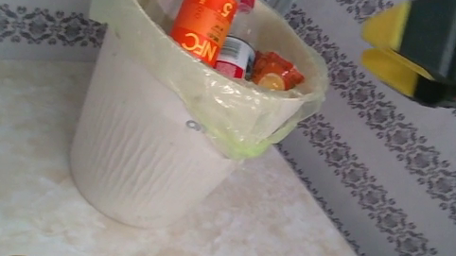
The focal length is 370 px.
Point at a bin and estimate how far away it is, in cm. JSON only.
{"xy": [166, 127], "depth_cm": 39.2}
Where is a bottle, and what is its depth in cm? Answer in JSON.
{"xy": [165, 2], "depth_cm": 45.1}
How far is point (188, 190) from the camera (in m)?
0.484
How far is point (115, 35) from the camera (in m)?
0.385
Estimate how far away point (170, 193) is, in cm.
47.8
